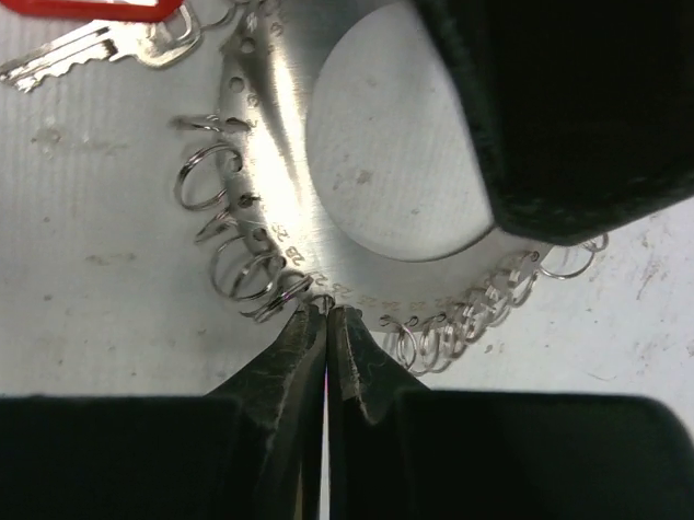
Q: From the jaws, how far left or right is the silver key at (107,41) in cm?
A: 6 centimetres to the left.
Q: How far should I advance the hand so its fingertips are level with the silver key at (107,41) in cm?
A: 4 centimetres.
